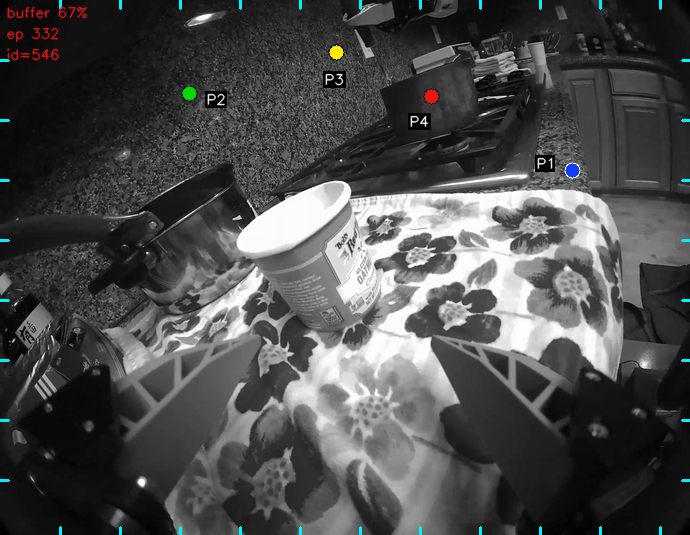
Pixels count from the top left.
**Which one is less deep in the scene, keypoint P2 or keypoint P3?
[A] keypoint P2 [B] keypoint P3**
A

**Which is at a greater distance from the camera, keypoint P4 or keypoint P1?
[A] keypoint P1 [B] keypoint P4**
B

